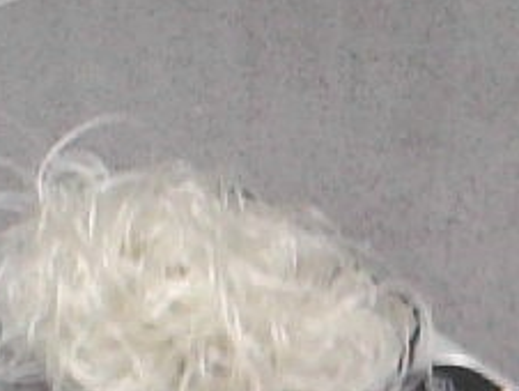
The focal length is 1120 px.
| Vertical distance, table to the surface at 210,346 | 8.2 cm |
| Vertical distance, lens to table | 37.4 cm |
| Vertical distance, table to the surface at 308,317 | 7.7 cm |
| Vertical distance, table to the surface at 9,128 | 0.0 cm |
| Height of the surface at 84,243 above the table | 10.2 cm |
